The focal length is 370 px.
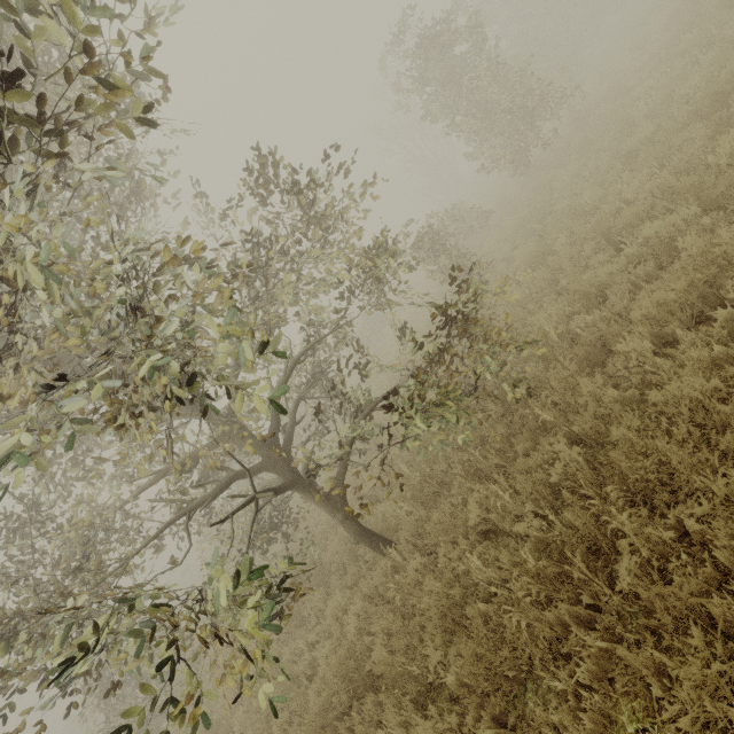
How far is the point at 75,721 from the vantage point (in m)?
26.5

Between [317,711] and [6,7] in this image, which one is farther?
[317,711]

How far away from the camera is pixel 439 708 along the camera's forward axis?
4273 millimetres

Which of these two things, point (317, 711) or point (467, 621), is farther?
point (317, 711)

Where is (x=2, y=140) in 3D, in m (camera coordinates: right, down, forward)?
(-1.79, -1.12, 1.81)

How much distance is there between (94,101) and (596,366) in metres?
6.16

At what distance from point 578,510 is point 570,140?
13.8 meters

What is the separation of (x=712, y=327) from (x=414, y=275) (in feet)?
71.0

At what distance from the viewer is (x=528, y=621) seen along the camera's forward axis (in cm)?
346

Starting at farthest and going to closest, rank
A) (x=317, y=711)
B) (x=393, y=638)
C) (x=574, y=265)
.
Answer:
(x=574, y=265) → (x=317, y=711) → (x=393, y=638)

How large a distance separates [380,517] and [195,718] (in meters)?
5.43

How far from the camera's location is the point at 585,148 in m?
11.4

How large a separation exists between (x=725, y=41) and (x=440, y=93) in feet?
25.0

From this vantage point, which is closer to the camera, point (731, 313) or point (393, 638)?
point (731, 313)

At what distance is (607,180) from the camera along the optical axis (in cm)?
848

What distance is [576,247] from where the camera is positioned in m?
7.36

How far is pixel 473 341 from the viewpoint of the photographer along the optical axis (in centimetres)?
516

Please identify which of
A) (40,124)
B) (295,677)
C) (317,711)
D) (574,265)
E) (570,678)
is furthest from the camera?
(574,265)

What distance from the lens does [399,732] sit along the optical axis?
165 inches

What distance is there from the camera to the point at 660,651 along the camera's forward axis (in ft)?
9.55

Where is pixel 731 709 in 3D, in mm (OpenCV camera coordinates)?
(2248, 2113, 2266)
